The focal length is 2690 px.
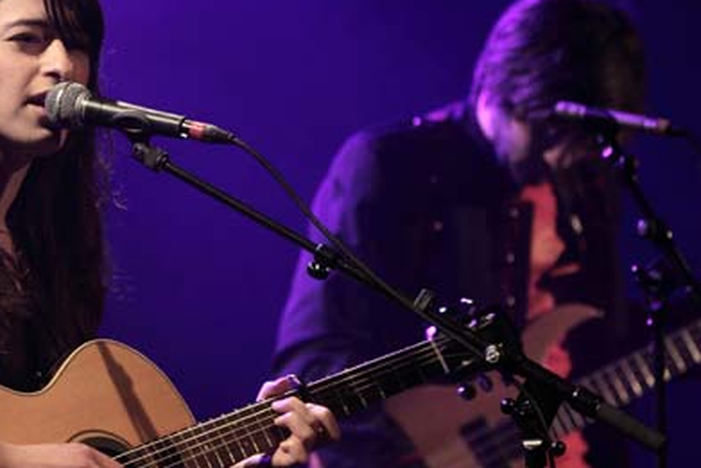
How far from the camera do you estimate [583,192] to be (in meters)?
9.15

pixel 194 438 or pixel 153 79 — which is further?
pixel 153 79

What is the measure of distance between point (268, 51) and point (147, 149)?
4.63 meters

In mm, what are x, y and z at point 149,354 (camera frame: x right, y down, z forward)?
(-688, 412, 9211)

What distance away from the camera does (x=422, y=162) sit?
8.91m

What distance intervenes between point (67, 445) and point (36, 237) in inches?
39.2

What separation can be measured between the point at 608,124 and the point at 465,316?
1709 mm

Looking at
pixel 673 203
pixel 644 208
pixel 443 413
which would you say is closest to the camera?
pixel 644 208

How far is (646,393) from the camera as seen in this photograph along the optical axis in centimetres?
969

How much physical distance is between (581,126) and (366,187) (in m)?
1.04

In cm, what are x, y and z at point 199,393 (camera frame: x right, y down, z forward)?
(-52, 55, 928)

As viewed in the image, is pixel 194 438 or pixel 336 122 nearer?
pixel 194 438

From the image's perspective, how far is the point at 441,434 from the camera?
8.53 m

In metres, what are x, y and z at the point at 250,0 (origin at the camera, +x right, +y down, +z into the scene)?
(-0.35, -0.82, 9.43)

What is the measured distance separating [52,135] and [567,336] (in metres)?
3.41

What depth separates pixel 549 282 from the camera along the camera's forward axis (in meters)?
8.97

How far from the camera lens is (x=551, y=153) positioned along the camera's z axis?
29.4 ft

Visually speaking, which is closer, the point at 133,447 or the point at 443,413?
the point at 133,447

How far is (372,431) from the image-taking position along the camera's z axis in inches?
332

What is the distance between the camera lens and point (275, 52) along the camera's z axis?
9.52 meters

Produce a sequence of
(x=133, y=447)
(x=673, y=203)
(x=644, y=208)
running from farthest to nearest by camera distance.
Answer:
(x=673, y=203), (x=644, y=208), (x=133, y=447)

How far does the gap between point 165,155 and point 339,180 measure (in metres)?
3.83

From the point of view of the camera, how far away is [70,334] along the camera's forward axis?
6014 mm
